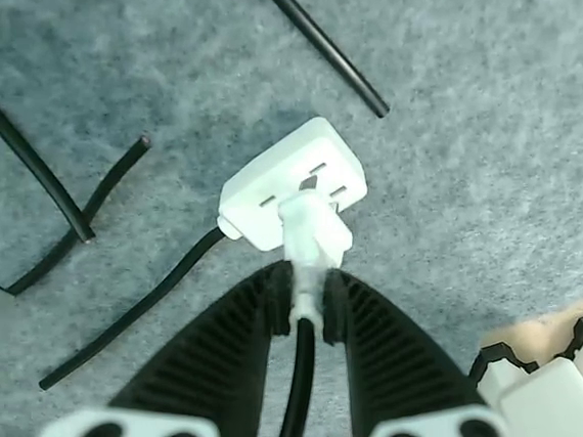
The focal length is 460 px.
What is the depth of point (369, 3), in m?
0.15
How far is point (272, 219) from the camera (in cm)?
16.5
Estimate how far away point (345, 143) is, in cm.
17.2
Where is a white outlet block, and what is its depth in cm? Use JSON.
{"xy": [314, 150], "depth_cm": 15.3}
